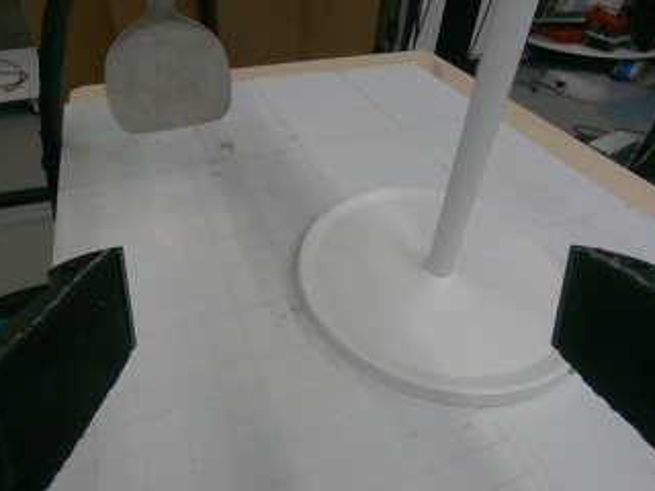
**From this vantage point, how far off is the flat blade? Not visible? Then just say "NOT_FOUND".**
311 millimeters

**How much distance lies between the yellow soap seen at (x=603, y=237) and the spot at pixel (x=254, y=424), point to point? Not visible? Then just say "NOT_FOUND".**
NOT_FOUND

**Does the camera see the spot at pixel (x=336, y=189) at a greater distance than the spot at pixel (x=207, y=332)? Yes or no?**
yes

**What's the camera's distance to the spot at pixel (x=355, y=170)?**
452 millimeters

